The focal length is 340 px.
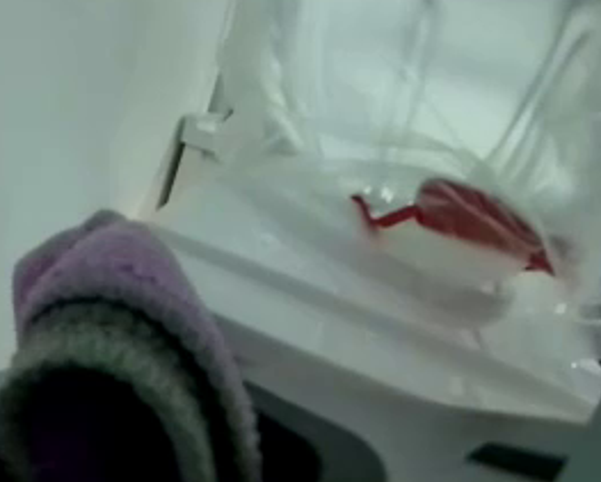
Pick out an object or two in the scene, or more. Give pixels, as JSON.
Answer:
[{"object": "purple cloth", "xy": [115, 375]}]

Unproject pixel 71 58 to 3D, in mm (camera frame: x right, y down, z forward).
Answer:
(-268, -230, 320)

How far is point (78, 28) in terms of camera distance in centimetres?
30.8

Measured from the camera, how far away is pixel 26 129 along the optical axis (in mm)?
292

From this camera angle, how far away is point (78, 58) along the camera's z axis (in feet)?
1.094

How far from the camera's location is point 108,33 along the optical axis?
0.372 meters

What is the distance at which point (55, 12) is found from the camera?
0.259 metres

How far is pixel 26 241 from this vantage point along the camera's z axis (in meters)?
0.379

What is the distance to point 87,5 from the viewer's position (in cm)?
30.6

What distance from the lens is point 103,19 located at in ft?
1.147

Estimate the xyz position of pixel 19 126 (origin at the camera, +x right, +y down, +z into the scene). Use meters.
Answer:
(-0.306, -0.126, 0.280)
